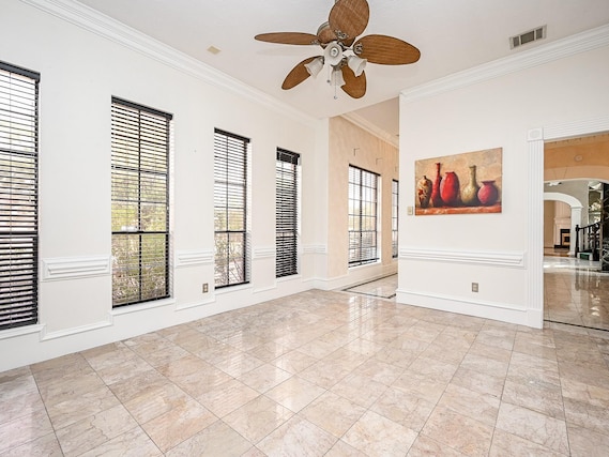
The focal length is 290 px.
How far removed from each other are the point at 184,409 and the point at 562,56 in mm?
5392

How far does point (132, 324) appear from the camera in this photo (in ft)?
11.1

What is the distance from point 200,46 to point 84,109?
5.04 ft

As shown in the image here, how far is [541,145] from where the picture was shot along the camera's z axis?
353 centimetres

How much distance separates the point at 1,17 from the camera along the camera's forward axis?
2626 millimetres

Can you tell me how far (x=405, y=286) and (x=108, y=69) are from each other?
193 inches

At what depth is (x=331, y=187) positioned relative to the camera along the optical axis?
5785 mm

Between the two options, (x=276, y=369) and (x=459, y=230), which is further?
(x=459, y=230)

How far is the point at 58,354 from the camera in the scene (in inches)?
114

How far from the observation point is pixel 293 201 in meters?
5.53

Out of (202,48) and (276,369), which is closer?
(276,369)

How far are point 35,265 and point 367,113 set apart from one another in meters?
5.74

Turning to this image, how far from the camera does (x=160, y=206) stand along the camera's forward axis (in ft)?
12.0

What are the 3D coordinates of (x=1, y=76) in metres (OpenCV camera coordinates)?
(-2.69, -1.35, 2.67)

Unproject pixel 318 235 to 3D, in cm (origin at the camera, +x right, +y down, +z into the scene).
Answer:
(30, 15, 584)

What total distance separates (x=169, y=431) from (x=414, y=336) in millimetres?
2574

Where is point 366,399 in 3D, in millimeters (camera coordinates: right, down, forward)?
(461, 1259, 2078)

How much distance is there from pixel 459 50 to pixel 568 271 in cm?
796

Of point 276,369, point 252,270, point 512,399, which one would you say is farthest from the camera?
point 252,270

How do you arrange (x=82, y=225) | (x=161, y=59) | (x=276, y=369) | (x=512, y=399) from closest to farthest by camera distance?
(x=512, y=399) < (x=276, y=369) < (x=82, y=225) < (x=161, y=59)

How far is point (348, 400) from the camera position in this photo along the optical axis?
81.8 inches

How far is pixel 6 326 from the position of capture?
265cm

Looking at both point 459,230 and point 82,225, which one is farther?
point 459,230
